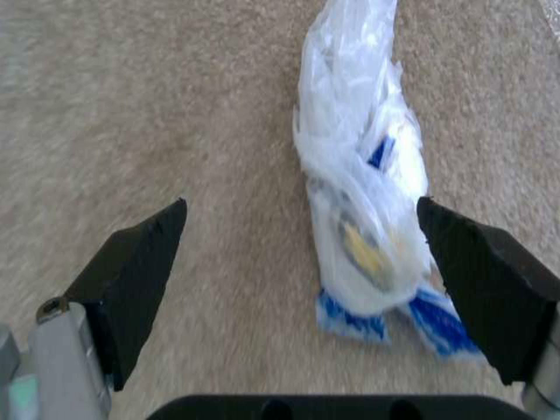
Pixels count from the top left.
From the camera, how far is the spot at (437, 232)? It's roughly 113 mm from the lens.
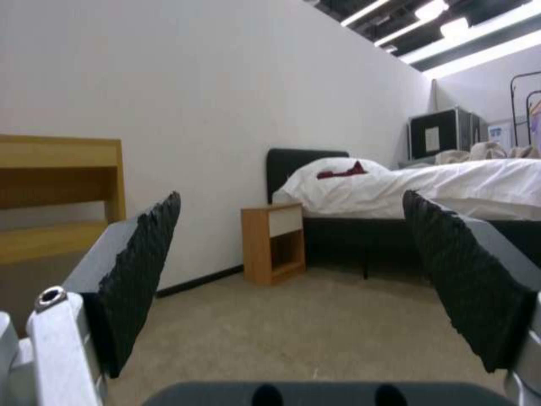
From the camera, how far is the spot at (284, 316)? It's roughly 1491 mm from the lens.
